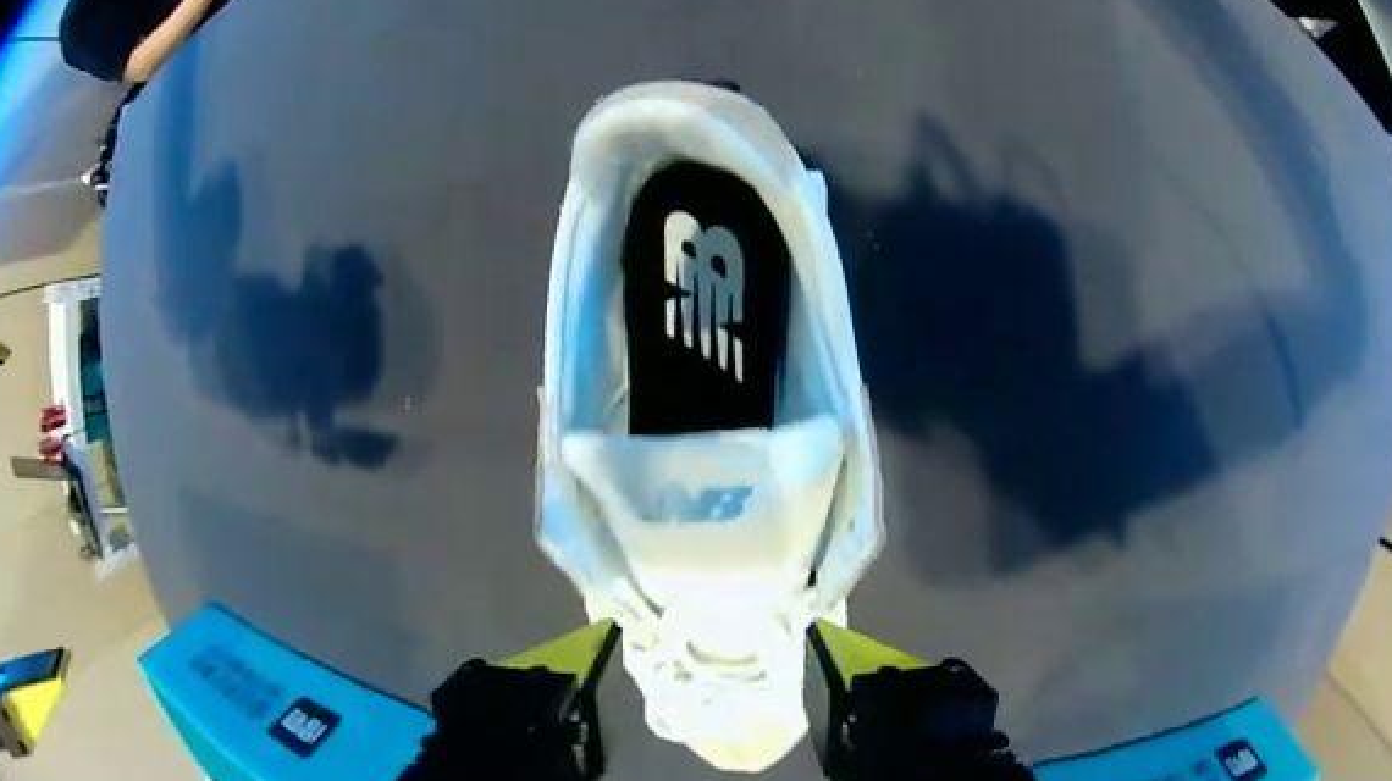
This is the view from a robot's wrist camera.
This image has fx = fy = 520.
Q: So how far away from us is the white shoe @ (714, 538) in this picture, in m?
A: 0.135 m.
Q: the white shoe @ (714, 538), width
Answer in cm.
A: 9.1 cm.
